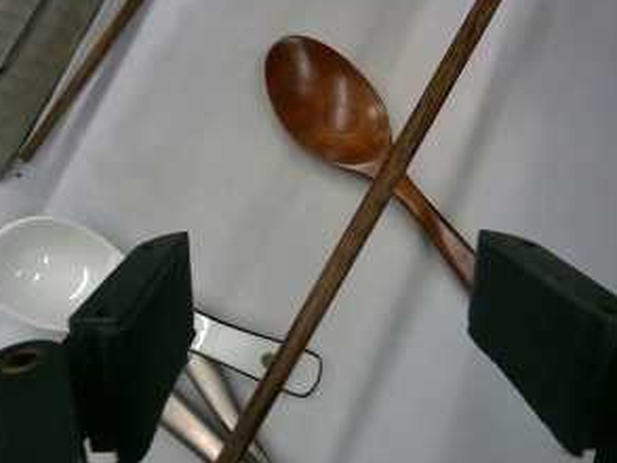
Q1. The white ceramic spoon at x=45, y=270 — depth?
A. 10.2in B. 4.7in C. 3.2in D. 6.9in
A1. D

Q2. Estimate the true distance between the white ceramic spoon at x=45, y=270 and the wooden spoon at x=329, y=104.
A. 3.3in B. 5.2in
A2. B

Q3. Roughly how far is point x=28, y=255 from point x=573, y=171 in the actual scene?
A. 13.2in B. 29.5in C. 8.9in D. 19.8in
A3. C

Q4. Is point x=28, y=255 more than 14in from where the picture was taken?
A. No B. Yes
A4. A

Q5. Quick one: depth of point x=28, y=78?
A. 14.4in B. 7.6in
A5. B

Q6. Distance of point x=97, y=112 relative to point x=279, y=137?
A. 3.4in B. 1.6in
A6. A

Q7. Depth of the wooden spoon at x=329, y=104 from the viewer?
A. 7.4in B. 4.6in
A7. A

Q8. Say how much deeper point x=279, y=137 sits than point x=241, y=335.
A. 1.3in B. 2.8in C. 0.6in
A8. A

